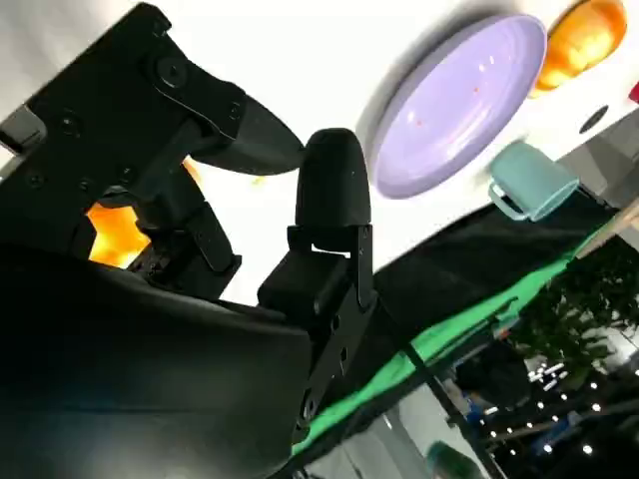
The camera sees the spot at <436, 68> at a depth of twenty-eight centimetres.
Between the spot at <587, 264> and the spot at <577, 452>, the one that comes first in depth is the spot at <587, 264>.
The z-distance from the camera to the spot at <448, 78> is thirty-four centimetres.
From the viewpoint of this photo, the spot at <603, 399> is four hundred fifty-four centimetres away.
